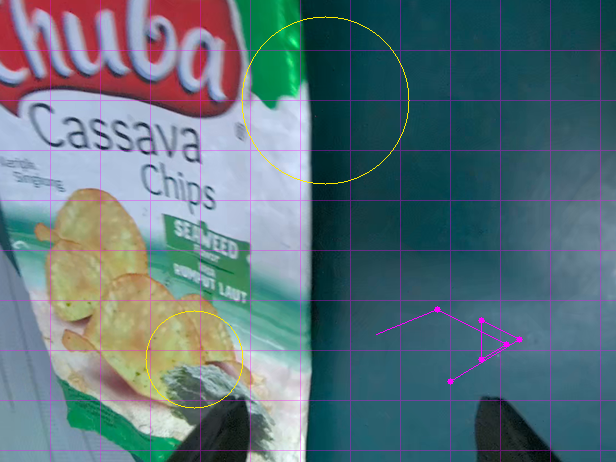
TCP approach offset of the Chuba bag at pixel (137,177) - 3 inches
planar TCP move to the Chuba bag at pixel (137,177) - 4 inches left, 1 inch up
